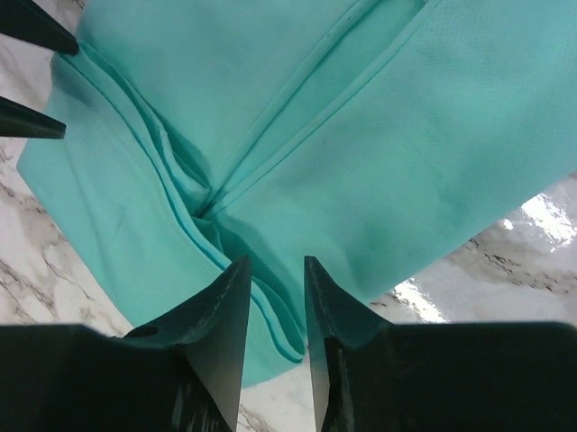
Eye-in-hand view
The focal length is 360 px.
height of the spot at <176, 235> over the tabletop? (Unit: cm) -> 2.5
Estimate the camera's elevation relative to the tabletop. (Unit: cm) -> 17.6
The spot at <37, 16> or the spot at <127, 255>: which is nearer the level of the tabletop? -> spot at <127, 255>
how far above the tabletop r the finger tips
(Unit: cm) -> 5.0
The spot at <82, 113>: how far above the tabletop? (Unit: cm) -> 1.6
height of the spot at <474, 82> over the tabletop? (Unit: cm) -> 0.0
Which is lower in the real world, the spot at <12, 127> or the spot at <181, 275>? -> spot at <181, 275>
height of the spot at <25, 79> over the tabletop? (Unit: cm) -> 0.0
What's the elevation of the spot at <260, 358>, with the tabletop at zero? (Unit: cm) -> 2.7
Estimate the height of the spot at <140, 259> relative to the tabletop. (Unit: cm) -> 2.3
